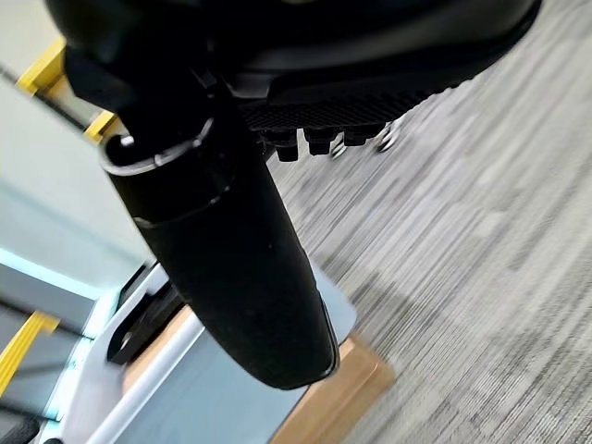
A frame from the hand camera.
- Tell me the distance from the viewpoint to the point at (455,348).
1. 57.3 centimeters
2. 125.4 centimeters
3. 26.2 centimeters
- 1
- Tell me the distance from the viewpoint to the point at (473,318).
1. 124.5 centimeters
2. 264.2 centimeters
3. 58.7 centimeters
- 3
- Tell me the distance from the viewpoint to the point at (292,117).
1. 12.6 centimeters
2. 25.3 centimeters
3. 6.2 centimeters
4. 3.1 centimeters
- 3
- Tell me the distance from the viewpoint to the point at (427,308).
1. 132.4 centimeters
2. 34.0 centimeters
3. 67.1 centimeters
- 3
- Tell me the distance from the viewpoint to the point at (267,307).
1. 20.6 centimeters
2. 11.8 centimeters
3. 35.8 centimeters
4. 6.8 centimeters
- 4
- Tell me the distance from the viewpoint to the point at (394,365).
1. 129.2 centimeters
2. 90.4 centimeters
3. 44.2 centimeters
4. 63.2 centimeters
- 4
- What distance separates the point at (427,308) from the point at (394,365)?
1. 15.8 centimeters
2. 7.6 centimeters
- 1
